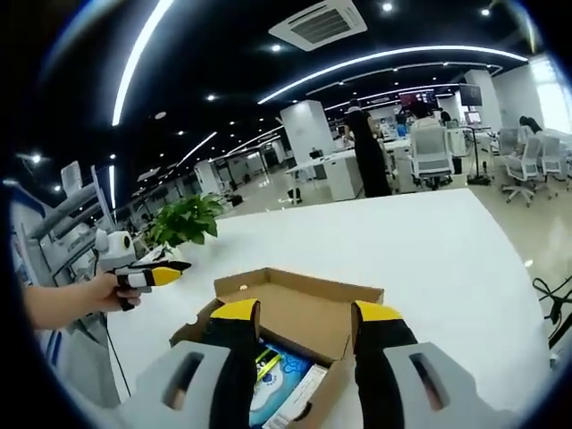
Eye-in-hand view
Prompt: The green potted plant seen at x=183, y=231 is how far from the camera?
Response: The camera is 26.2 in from the green potted plant seen at x=183, y=231.

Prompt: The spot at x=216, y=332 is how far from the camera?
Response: The camera is 2.5 in from the spot at x=216, y=332.

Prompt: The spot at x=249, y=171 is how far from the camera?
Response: The camera is 215.5 in from the spot at x=249, y=171.

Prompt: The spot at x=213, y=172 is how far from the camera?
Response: The camera is 197.7 in from the spot at x=213, y=172.

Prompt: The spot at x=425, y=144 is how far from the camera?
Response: The camera is 62.8 in from the spot at x=425, y=144.

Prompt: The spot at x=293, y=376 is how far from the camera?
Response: The camera is 7.4 in from the spot at x=293, y=376.

